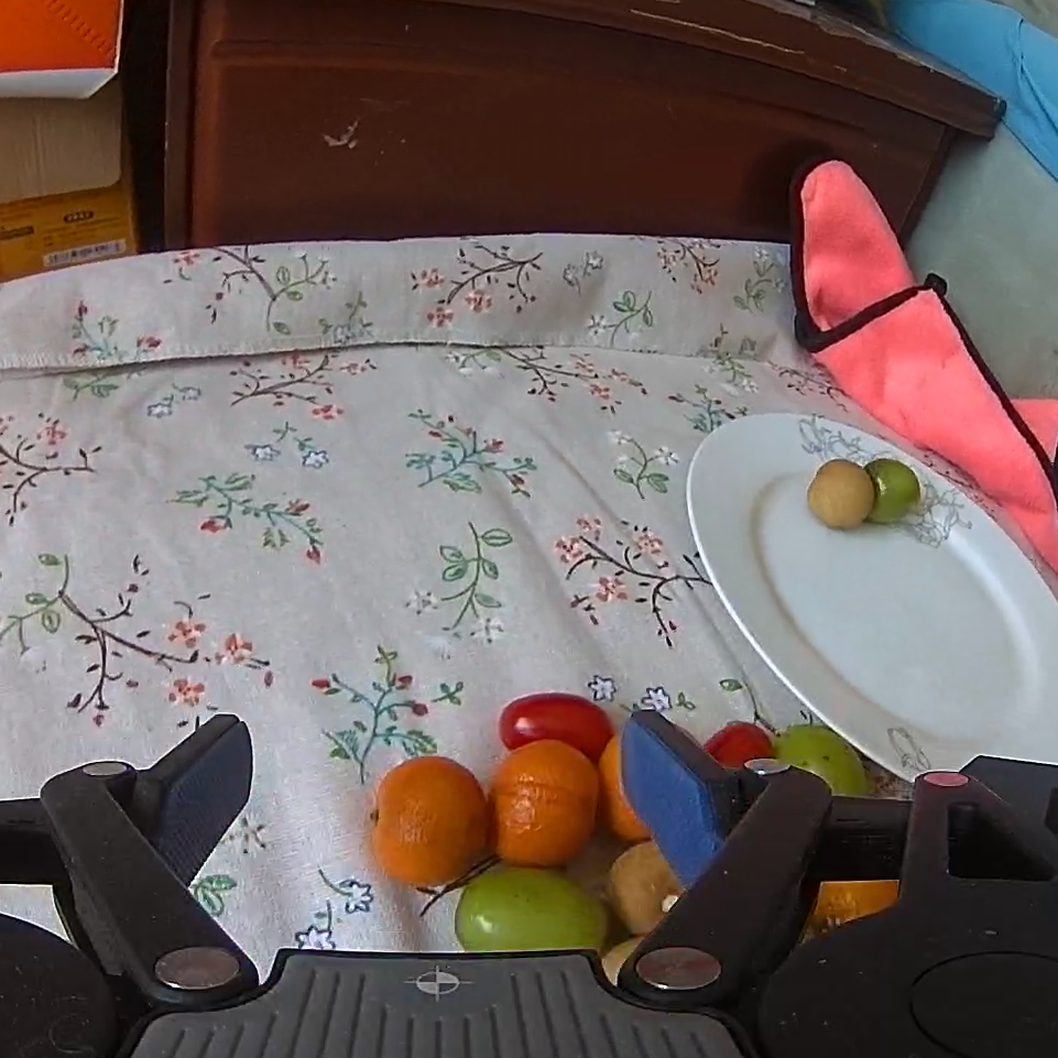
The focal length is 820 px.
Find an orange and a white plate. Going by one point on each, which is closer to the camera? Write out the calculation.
Orange: pixel (429, 810), depth ~ 18.3 cm
White plate: pixel (919, 636), depth ~ 28.0 cm
Depths: 18.3 < 28.0
Closer to the camera: orange
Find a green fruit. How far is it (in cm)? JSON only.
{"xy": [509, 909], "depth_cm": 17.2}
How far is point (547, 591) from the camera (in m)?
0.267
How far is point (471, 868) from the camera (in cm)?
18.7
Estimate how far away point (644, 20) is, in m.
0.297
